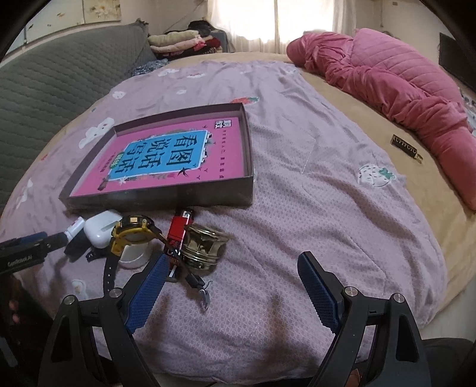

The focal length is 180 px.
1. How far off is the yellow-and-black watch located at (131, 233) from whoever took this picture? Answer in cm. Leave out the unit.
15.2
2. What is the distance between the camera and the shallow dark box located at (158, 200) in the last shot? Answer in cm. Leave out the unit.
19.7
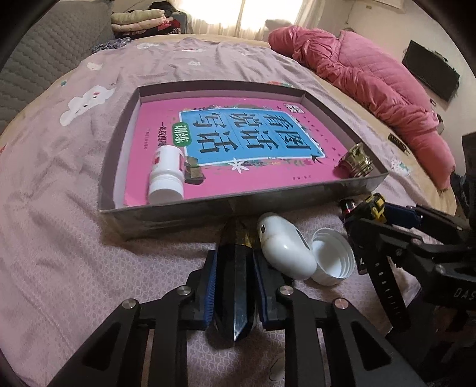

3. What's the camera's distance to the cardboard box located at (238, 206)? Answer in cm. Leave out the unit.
12.6
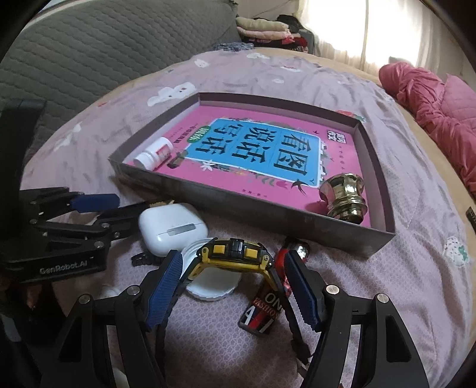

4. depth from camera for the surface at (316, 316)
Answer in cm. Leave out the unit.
6.2
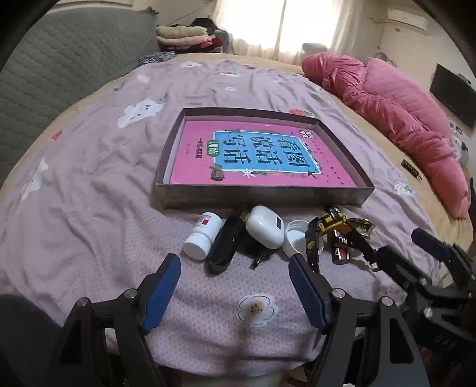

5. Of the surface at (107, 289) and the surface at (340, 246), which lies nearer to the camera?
surface at (107, 289)
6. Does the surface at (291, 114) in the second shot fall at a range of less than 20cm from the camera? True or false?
False.
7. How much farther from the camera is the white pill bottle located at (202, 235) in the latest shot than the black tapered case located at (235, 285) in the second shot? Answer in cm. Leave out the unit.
7.2
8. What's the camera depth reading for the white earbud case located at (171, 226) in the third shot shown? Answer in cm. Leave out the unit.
14.1
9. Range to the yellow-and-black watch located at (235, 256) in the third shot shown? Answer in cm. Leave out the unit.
10.0
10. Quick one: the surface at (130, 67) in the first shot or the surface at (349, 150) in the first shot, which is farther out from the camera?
surface at (130, 67) in the first shot
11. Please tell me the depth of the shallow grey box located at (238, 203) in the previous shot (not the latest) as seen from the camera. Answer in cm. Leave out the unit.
14.2
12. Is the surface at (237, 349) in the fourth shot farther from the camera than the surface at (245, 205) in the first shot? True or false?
False.
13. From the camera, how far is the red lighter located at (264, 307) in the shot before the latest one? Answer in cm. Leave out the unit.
11.5
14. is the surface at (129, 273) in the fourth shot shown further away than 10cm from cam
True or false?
True.
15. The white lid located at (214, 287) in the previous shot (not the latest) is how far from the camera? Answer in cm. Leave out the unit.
12.6
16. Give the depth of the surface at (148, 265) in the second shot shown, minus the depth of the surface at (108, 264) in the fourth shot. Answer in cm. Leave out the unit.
-4.1
